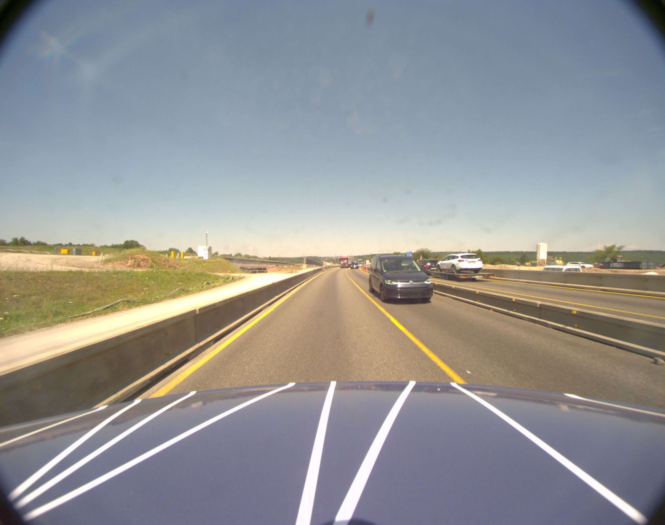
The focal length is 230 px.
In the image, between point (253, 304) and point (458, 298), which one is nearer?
point (253, 304)

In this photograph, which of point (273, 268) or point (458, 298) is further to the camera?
point (273, 268)

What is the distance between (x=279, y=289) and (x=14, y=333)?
784 cm

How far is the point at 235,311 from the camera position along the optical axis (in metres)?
5.97

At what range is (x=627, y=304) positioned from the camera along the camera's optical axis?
25.4ft

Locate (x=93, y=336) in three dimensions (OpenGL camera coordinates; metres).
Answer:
(-6.18, -1.84, -6.00)

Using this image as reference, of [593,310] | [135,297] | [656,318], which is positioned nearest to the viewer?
[656,318]

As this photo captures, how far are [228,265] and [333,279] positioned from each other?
35444 mm

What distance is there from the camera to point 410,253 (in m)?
55.2

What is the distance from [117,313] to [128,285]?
7.09 meters

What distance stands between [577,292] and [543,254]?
286 feet

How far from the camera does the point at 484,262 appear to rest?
50.8 ft

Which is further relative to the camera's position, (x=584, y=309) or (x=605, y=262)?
(x=605, y=262)

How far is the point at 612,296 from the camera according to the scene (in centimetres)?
943

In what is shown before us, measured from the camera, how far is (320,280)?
22409mm

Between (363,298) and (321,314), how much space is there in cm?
364

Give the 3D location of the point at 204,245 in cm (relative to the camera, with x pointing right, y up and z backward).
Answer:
(-3413, 512, -6147)

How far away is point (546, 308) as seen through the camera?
7.60 m

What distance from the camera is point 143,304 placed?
11.1m

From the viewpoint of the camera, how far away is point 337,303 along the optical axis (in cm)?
948

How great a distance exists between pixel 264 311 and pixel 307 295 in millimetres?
4190

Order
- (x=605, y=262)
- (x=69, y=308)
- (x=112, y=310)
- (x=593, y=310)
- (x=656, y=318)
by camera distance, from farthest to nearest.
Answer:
(x=605, y=262) → (x=69, y=308) → (x=112, y=310) → (x=593, y=310) → (x=656, y=318)

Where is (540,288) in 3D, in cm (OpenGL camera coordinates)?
(1126, -124, -1274)
